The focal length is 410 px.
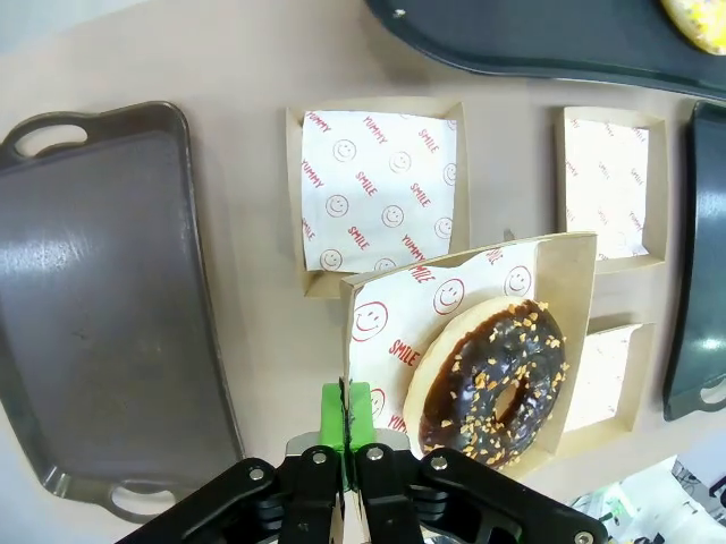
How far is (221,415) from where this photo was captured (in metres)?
0.356

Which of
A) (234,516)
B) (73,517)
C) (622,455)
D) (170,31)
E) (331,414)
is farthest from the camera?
(622,455)

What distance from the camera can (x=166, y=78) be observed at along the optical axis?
28.5cm

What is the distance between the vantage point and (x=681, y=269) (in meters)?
0.371

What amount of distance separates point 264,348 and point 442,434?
0.209 metres

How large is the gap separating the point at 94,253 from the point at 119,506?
0.291m

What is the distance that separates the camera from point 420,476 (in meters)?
0.095

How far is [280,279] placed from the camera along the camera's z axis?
33.6 centimetres

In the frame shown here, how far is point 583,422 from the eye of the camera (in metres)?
0.411

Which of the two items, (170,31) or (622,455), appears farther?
(622,455)

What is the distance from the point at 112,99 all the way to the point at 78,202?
0.307ft

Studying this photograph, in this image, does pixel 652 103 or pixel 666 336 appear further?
pixel 666 336

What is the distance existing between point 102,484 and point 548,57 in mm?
619

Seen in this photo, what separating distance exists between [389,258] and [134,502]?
0.392m

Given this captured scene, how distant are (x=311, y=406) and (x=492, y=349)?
0.237 metres

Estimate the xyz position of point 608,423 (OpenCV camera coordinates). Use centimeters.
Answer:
(30.6, 17.3, 41.3)

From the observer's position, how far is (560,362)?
188 mm

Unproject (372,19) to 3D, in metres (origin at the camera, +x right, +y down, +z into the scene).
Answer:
(0.014, -0.215, 0.292)

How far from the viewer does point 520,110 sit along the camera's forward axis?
0.320 m

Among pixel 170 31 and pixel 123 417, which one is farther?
pixel 123 417

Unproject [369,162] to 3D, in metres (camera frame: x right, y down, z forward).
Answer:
(0.011, -0.093, 0.317)

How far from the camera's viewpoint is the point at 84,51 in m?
0.268

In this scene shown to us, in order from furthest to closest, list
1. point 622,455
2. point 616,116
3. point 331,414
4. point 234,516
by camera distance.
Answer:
1. point 622,455
2. point 616,116
3. point 331,414
4. point 234,516
